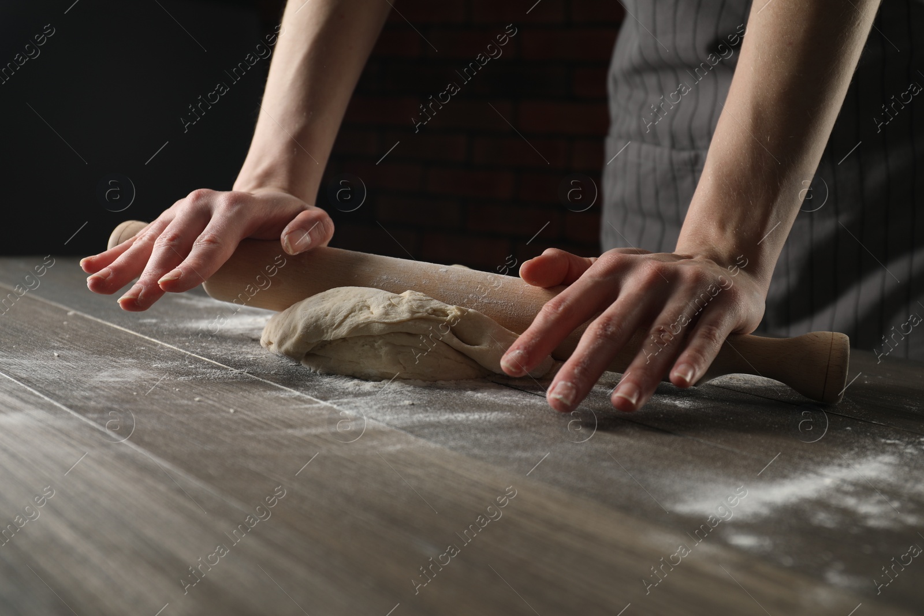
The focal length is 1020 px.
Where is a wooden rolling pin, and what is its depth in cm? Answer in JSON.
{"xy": [503, 304], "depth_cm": 56.0}
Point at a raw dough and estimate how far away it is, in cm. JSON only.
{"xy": [390, 336], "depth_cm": 54.0}
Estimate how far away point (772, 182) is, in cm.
54.1
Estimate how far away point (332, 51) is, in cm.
67.8
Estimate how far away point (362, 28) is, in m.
0.693
